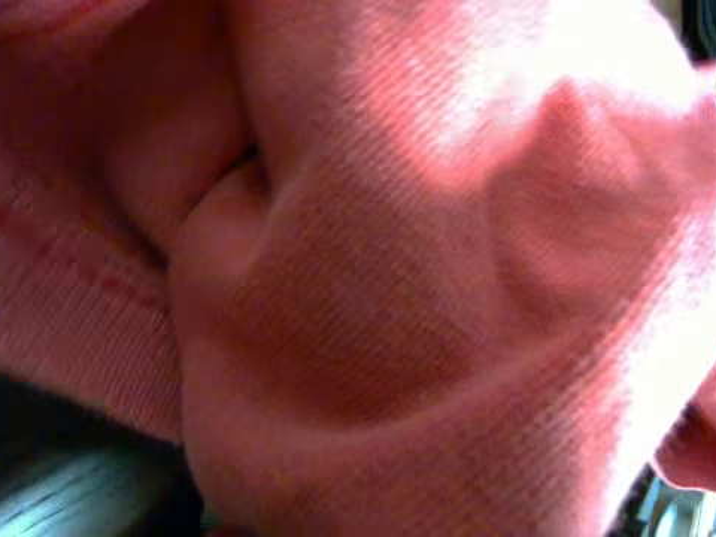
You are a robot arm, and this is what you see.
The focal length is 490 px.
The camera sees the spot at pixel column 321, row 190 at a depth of 7.2 centimetres.
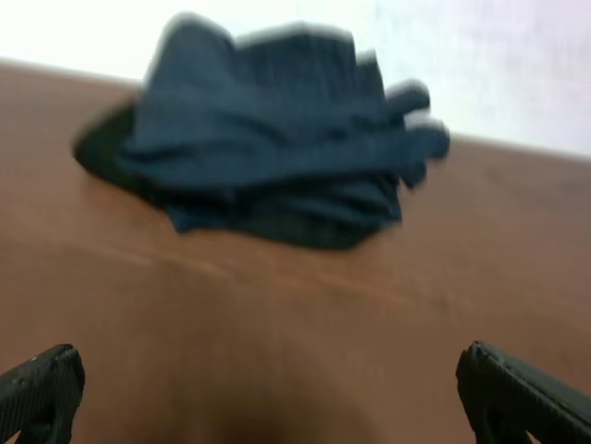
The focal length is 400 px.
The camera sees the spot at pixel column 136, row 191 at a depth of 36.7 centimetres.
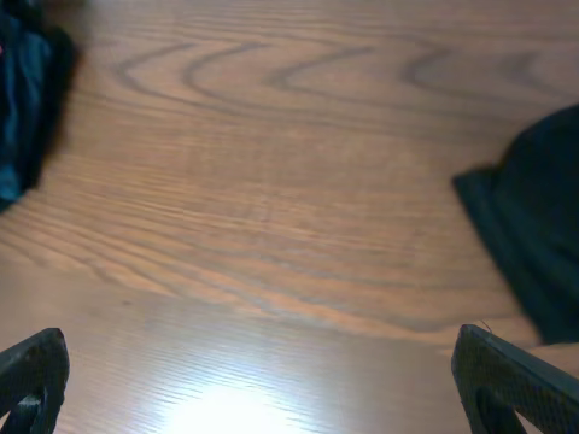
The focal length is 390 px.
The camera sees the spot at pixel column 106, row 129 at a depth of 44.7 centimetres.
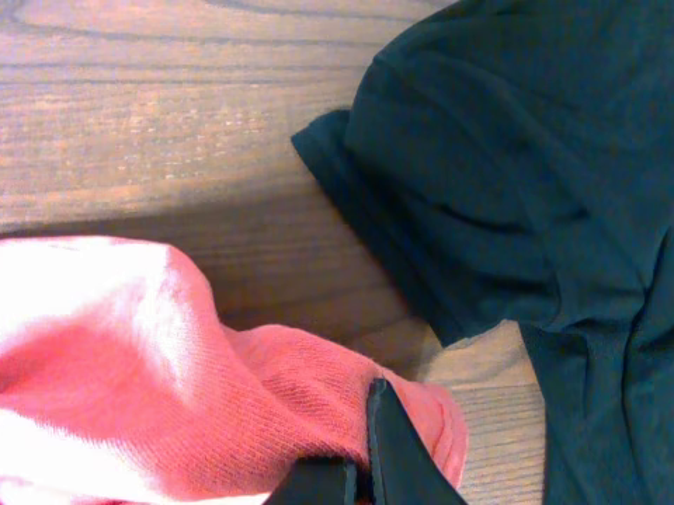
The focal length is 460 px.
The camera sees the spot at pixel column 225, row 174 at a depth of 27.7 centimetres.
